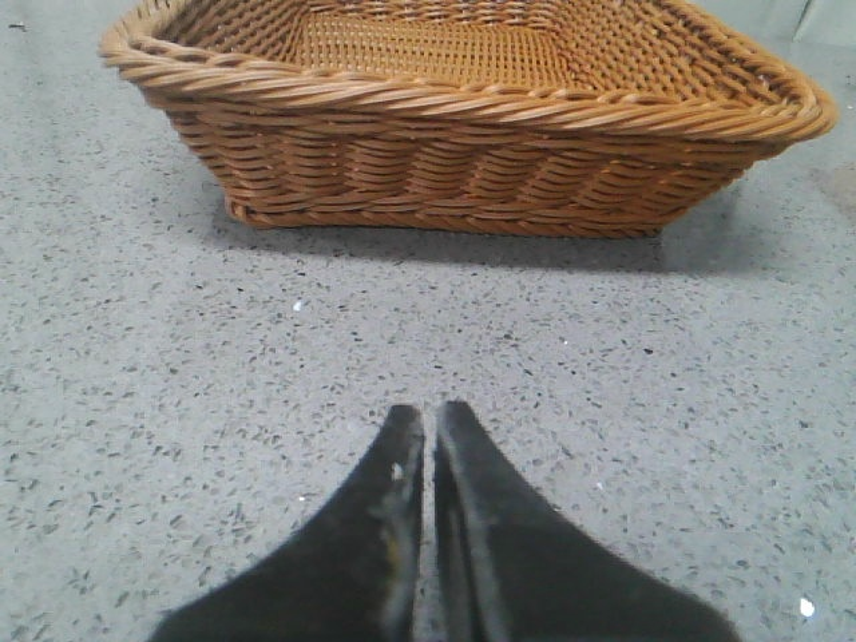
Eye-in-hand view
Say whether I should move up or down, in my camera's view, to point at the brown wicker basket @ (455, 161).
Nudge it up.
Is the brown wicker basket @ (455, 161) to the gripper's left or to its right?
Right, judging by the image.
Given the gripper's current pointing direction, how far ahead of the fingertips is the brown wicker basket @ (455, 161), in cm?
Close to 12.7cm.
